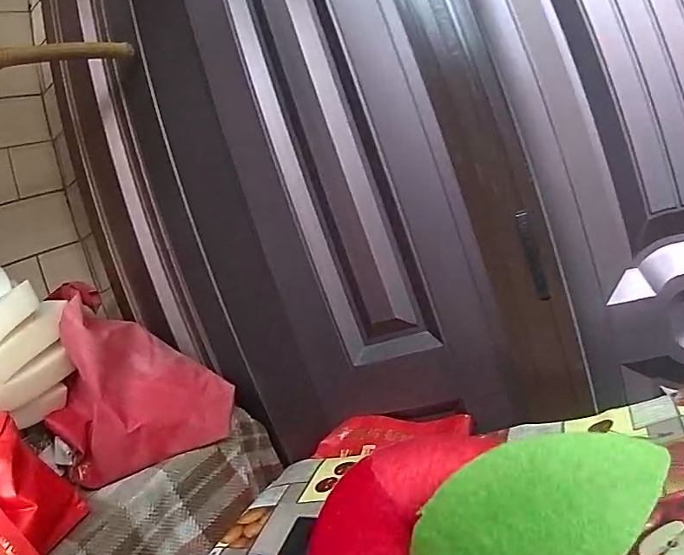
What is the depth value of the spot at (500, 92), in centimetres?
Around 77.0 centimetres.
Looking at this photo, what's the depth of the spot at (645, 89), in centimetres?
About 77.7 centimetres.
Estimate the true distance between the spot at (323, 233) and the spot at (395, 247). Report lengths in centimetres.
Just about 16.1 centimetres.
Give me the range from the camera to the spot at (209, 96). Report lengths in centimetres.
116.7 centimetres or so.
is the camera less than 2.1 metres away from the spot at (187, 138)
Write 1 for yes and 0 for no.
1
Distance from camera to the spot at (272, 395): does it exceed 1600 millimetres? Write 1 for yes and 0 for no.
0
